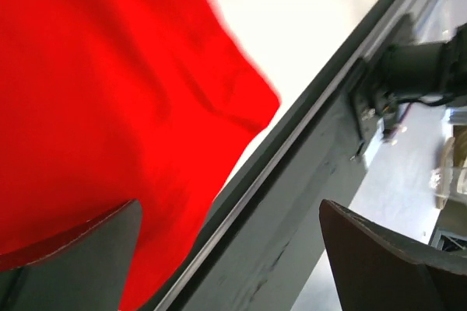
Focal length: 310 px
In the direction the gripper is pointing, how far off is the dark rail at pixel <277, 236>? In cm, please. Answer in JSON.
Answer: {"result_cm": 5.0}
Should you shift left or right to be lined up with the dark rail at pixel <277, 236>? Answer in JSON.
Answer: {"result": "right"}
